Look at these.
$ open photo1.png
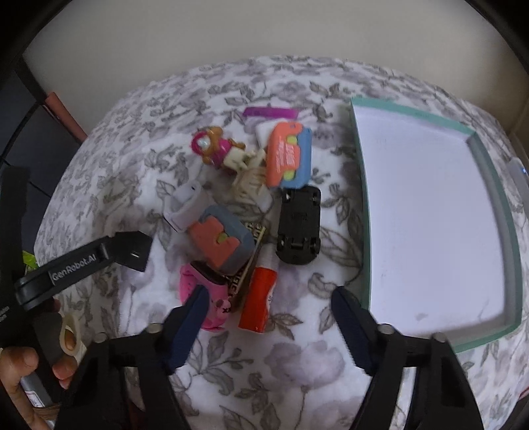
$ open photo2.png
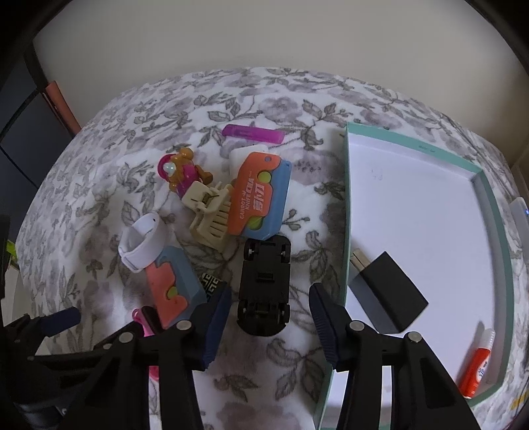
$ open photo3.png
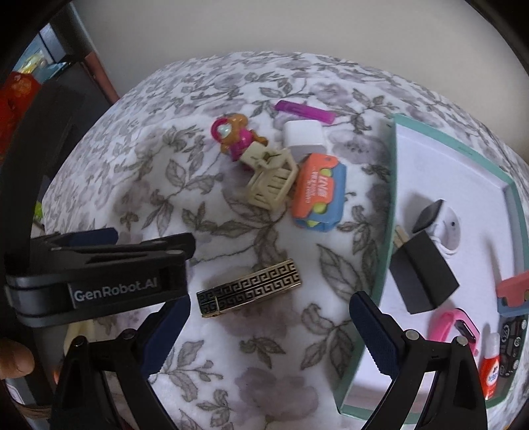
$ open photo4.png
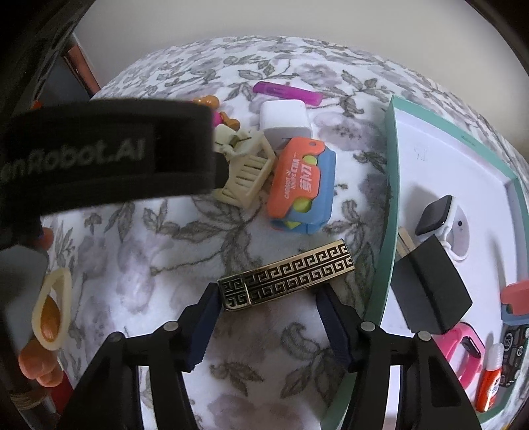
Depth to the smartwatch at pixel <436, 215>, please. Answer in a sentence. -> The depth is 10 cm.
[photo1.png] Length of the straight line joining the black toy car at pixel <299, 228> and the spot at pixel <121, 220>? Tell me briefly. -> ~25 cm
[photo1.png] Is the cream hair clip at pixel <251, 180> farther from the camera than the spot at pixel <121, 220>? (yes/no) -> no
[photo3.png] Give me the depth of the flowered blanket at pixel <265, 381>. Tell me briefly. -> Looks like 13 cm.
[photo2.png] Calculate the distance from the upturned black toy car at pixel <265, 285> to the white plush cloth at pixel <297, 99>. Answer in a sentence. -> It comes to 28 cm.
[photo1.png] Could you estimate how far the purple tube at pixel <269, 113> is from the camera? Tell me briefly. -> Close to 25 cm.
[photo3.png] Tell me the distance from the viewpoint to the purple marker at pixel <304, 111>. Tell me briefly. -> 22 cm or so.
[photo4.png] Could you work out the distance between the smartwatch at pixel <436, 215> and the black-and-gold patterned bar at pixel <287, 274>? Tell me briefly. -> Close to 11 cm.
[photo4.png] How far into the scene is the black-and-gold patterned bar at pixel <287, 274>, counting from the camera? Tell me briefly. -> Maybe 11 cm.
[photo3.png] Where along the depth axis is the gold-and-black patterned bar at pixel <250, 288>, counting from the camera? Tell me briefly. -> About 14 cm.
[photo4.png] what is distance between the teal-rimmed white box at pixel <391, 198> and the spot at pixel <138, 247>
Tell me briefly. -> Estimated: 19 cm.
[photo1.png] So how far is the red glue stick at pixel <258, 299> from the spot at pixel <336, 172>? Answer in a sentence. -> The distance is about 15 cm.
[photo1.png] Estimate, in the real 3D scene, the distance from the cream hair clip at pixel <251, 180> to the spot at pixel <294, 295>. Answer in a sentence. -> I'd say 11 cm.
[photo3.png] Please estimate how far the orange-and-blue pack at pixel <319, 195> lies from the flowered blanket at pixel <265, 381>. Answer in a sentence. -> I get 15 cm.
